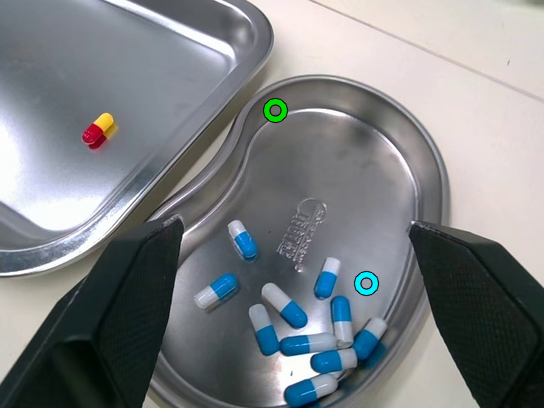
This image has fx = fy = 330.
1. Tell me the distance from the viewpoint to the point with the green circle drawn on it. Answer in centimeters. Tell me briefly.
The depth is 19.1 cm.
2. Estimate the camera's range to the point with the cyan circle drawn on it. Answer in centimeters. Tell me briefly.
Its depth is about 15.3 cm.
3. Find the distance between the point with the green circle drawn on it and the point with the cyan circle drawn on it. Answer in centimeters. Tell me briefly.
10.6 cm
